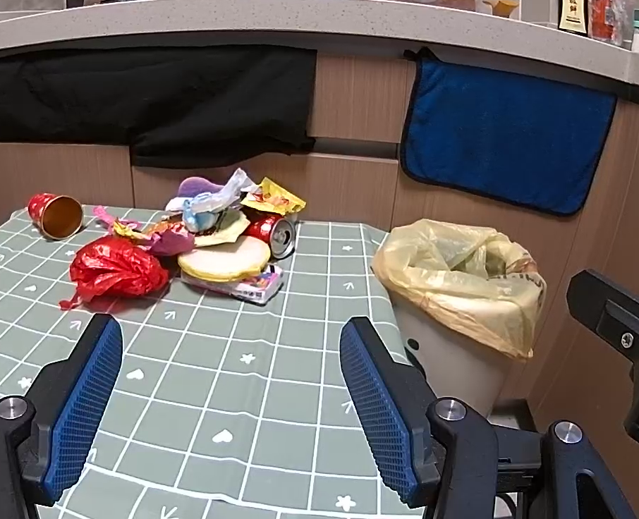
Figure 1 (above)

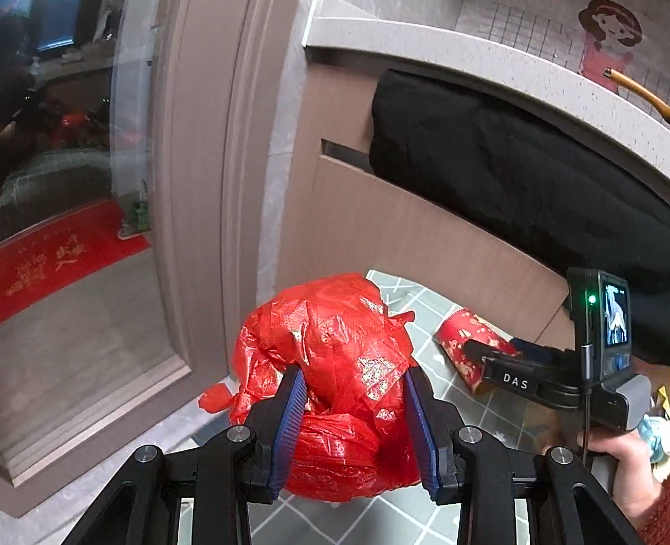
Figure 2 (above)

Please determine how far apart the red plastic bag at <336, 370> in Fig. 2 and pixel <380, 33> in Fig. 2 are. 0.431 m
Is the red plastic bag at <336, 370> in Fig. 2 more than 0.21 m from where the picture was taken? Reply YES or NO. NO
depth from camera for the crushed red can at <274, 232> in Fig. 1 0.551 m
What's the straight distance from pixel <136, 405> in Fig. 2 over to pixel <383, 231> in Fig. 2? 0.627 m
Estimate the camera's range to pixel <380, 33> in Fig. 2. 0.339 m
